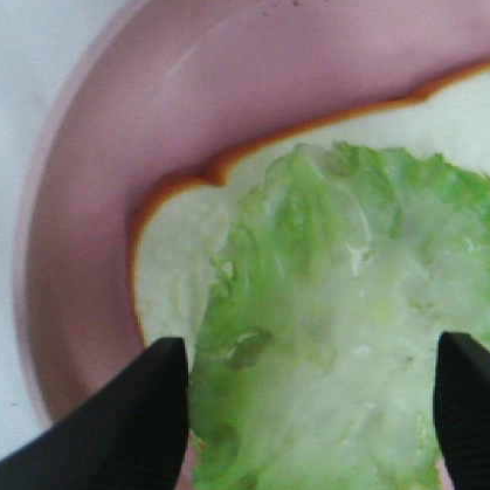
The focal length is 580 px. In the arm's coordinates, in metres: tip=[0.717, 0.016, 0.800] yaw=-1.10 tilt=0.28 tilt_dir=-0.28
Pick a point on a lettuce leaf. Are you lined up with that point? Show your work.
Lettuce leaf: at (363, 253)
Where the gripper would land: (285, 327)
Error right in the picture: about 0.022 m
Error up in the picture: about 0.018 m
Picture right, in the arm's axes = (cos(yaw), sin(yaw)) = (cos(-1.10), sin(-1.10)) = (0.454, -0.891)
Picture up, in the arm's axes = (-sin(yaw), cos(yaw)) = (0.891, 0.454)
Move = error right * picture right + error up * picture up = 0.022 * (0.454, -0.891) + 0.018 * (0.891, 0.454) = (0.026, -0.011) m
Target = tip + move = (0.717, 0.016) + (0.026, -0.011) = (0.743, 0.005) m
Distance to move = sqrt(0.026^2 + (-0.011)^2) = 0.028 m
Lined up (within 0.02 m)? 0.028 >= 0.02, so no
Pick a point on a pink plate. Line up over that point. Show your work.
Pink plate: at (220, 57)
Where the gripper would land: (285, 327)
Error right in the picture: about -0.015 m
Error up in the picture: about 0.069 m
Picture right, in the arm's axes = (cos(yaw), sin(yaw)) = (cos(-1.10), sin(-1.10)) = (0.454, -0.891)
Picture up, in the arm's axes = (-sin(yaw), cos(yaw)) = (0.891, 0.454)
Move = error right * picture right + error up * picture up = -0.015 * (0.454, -0.891) + 0.069 * (0.891, 0.454) = (0.055, 0.045) m
Target = tip + move = (0.717, 0.016) + (0.055, 0.045) = (0.772, 0.061) m
Distance to move = sqrt(0.055^2 + 0.045^2) = 0.071 m
Lined up already (within 0.02 m)? 0.071 >= 0.02, so no
